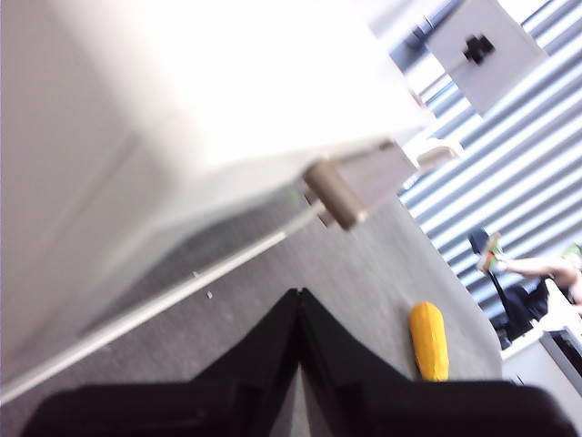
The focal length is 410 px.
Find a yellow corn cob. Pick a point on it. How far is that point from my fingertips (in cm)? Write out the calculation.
Where the fingertips would meet: at (301, 318), depth ~ 12.3 cm
Yellow corn cob: at (427, 323), depth ~ 55.5 cm
Ahead = object depth - fingertip depth = 55.5 - 12.3 = 43.2 cm
Right of the fingertips ~ 17.3 cm
Down from the fingertips ~ 11.1 cm
Distance = sqrt(ahead**2 + right**2 + down**2) = sqrt(43.2**2 + 17.3**2 + 11.1**2) = 47.8 cm
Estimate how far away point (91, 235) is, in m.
0.090
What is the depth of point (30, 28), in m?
0.081
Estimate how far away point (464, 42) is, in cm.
123.1
